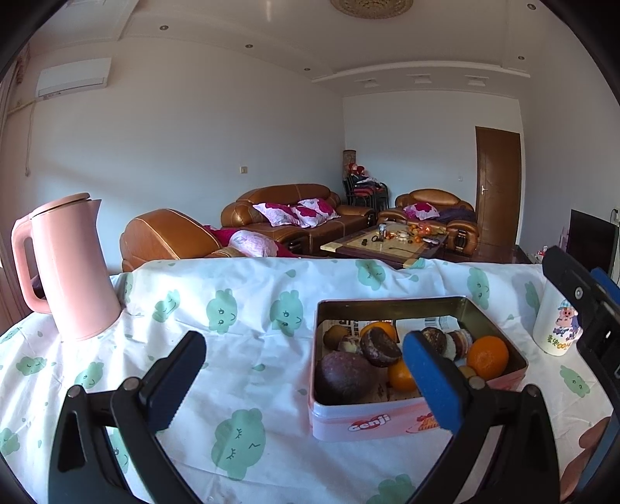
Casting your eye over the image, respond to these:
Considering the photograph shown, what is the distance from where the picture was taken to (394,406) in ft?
0.427

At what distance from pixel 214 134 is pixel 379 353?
285.3cm

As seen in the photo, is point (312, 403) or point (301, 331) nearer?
point (312, 403)

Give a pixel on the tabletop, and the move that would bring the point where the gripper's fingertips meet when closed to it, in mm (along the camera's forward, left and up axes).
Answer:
(248, 310), offset (180, 73, -27)

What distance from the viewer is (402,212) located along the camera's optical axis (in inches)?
131.78

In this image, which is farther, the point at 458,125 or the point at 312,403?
the point at 458,125

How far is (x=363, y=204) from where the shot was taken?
400.0 cm

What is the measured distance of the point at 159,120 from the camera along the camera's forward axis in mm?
1749

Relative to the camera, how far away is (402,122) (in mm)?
3577

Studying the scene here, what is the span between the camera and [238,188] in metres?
2.736

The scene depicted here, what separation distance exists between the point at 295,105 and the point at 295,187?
4.720 feet

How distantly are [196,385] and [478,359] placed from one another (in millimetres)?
281

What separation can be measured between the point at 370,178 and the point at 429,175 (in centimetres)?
111.4

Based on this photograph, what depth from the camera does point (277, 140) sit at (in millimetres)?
3047

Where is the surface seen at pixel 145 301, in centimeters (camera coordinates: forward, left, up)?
(32.7, 26.1, -6.1)

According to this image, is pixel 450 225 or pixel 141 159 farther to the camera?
pixel 450 225

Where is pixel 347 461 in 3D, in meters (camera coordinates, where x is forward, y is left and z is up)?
(0.128, -0.033, -0.145)

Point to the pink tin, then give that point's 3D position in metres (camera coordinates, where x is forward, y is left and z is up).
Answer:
(391,421), at (0.135, -0.064, -0.113)

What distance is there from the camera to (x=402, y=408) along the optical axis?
0.130m
